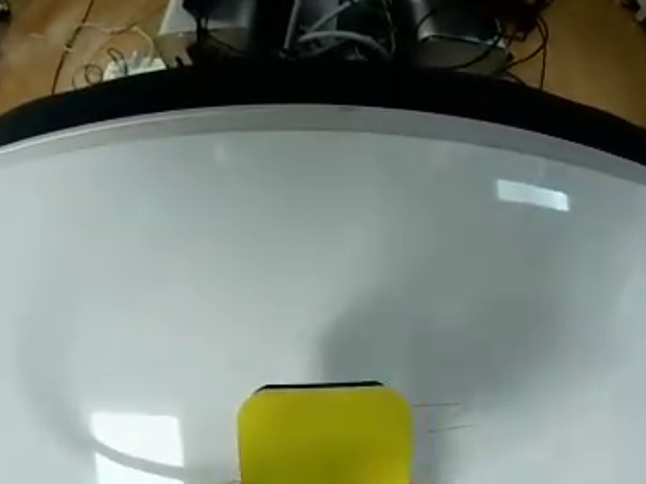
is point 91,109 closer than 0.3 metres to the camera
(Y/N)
Y
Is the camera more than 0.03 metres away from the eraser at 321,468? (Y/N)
Y
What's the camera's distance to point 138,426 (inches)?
Approx. 6.2 inches
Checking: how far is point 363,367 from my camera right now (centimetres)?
Approx. 17.0 centimetres
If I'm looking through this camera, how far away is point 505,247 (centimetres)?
Approx. 18.7 centimetres
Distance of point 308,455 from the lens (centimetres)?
Approx. 8.7 centimetres
